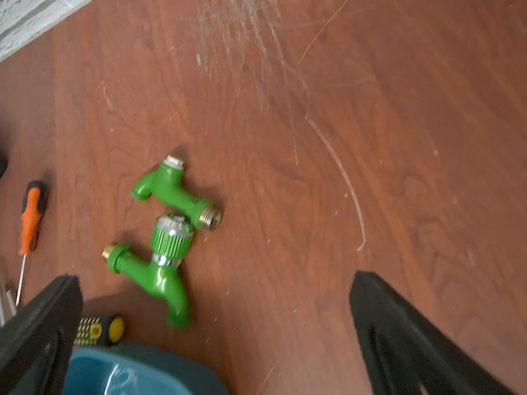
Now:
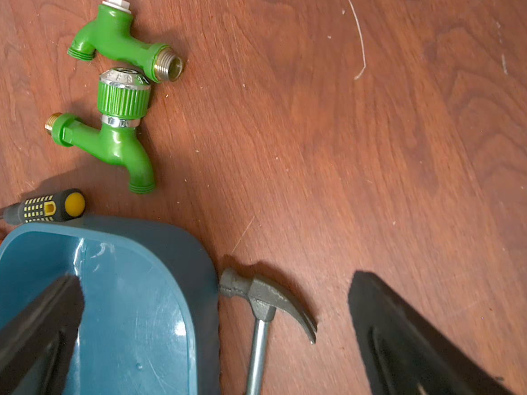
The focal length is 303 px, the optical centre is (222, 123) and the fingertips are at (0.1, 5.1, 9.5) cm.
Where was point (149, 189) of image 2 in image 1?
[184, 325]
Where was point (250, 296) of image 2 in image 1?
out of view
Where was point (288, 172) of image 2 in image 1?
[304, 325]
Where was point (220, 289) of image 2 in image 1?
out of view
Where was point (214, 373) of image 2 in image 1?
out of view
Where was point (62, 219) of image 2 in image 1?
[105, 344]
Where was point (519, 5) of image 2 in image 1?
[475, 212]
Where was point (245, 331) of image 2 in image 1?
out of view
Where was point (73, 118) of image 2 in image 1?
[126, 249]
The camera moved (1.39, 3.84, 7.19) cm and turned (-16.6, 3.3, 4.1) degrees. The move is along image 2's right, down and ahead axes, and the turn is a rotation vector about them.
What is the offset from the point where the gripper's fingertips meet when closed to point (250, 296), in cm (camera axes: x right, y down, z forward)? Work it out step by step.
Same point in image 1: out of view, so can't triangulate
Estimated depth ≈ 19.5 cm
Right of the camera ≈ 1.8 cm
Down from the camera ≈ 10.4 cm
From the fingertips = (right, down, depth) - fingertips = (1.8, 10.4, 19.5) - (0.1, 5.1, 9.5) = (1.7, 5.3, 10.0) cm
Would the fingertips close on that exact spot? no
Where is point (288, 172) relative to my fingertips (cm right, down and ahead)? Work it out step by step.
Same point in image 1: (304, 325)
Lens distortion: small, but non-square pixels can throw off triangulation
Estimated depth ≈ 19.9 cm
Right of the camera ≈ 4.4 cm
Down from the camera ≈ 3.0 cm
From the fingertips = (right, down, depth) - fingertips = (4.4, 3.0, 19.9) - (0.1, 5.1, 9.5) = (4.3, -2.1, 10.4) cm
Would the fingertips close on that exact spot? no
